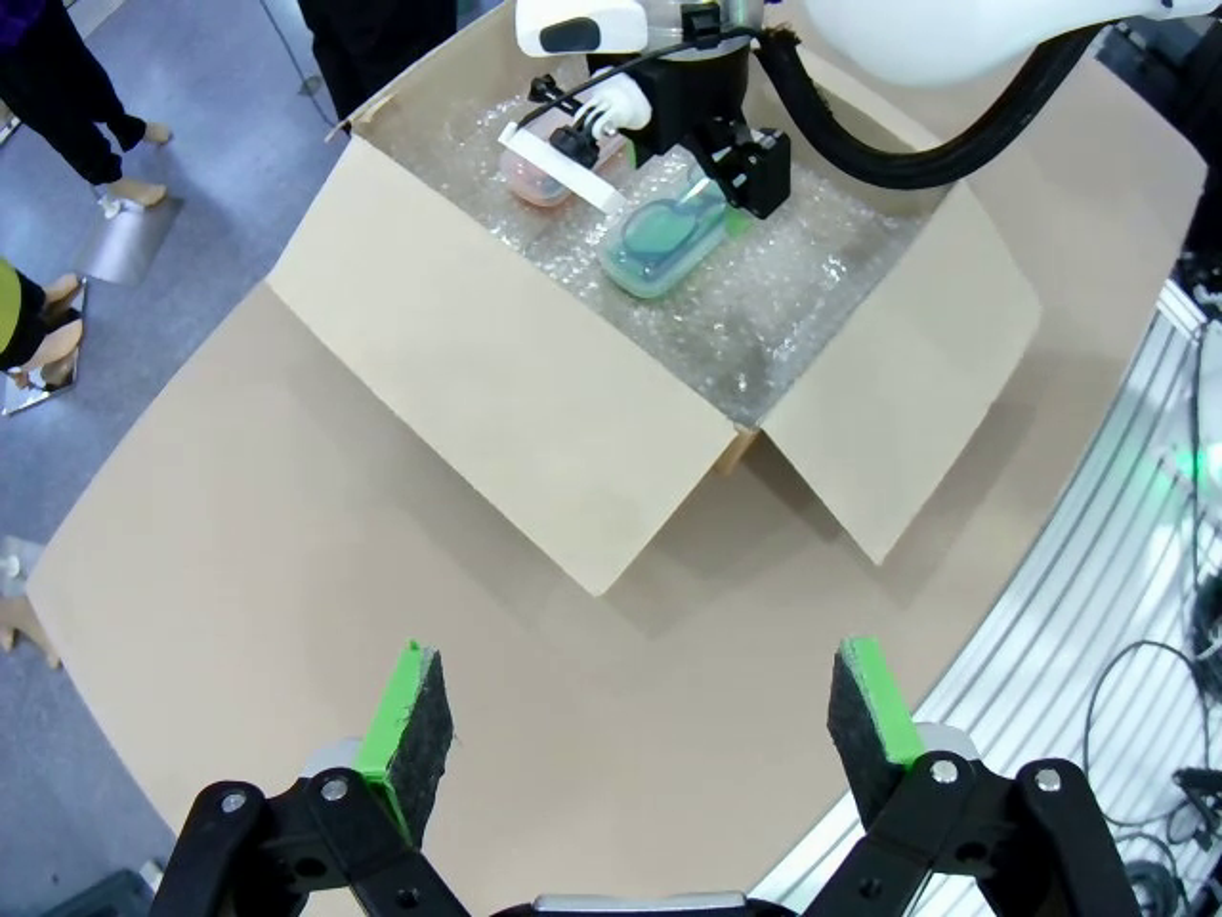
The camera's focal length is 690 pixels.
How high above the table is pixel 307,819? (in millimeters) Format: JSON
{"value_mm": 364}
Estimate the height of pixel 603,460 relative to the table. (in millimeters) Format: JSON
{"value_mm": 80}
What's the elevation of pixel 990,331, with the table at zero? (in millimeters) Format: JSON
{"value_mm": 68}
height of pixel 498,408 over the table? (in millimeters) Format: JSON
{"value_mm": 73}
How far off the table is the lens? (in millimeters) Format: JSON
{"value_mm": 460}
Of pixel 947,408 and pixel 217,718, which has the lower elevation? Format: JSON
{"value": "pixel 217,718"}
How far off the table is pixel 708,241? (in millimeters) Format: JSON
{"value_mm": 28}
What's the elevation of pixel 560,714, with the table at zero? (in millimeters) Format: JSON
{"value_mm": 0}
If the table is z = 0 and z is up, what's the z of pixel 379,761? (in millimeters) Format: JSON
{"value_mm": 355}
